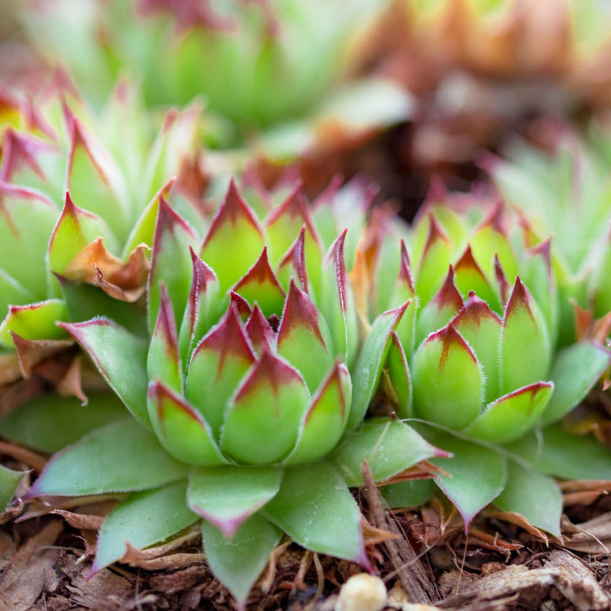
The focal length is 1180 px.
**Question:** How broad is the purple-tipped leaf at (x=264, y=412)?
**Answer:** 0.012 m.

